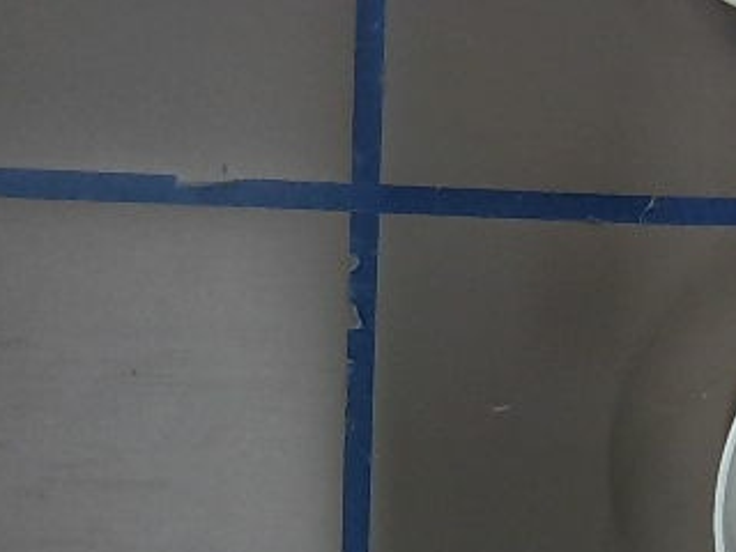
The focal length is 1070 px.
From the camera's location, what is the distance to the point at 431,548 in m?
0.389

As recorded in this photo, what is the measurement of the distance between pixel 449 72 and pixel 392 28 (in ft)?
0.078

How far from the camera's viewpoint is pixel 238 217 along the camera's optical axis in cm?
37.9

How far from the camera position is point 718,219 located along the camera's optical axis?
0.371 m

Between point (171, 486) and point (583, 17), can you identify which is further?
point (171, 486)

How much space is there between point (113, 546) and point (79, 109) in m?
0.154

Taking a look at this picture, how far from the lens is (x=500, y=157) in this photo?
1.221 feet

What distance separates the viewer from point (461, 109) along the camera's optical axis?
1.217 feet

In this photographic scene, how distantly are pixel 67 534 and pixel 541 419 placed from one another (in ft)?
0.576

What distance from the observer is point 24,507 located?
15.50 inches

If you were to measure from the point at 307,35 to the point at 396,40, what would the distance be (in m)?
0.030

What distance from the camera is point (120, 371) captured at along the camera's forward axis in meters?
0.387

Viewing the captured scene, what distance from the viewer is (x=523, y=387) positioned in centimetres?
38.1

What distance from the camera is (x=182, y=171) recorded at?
37.8 cm

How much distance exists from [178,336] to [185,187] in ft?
0.170

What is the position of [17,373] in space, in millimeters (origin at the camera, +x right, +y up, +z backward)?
(-121, -35, -388)

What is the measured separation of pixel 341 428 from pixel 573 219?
0.367ft

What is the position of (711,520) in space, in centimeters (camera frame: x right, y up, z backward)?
(12.9, -9.2, -38.4)

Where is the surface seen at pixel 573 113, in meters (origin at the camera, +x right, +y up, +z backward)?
(0.071, 0.056, -0.369)
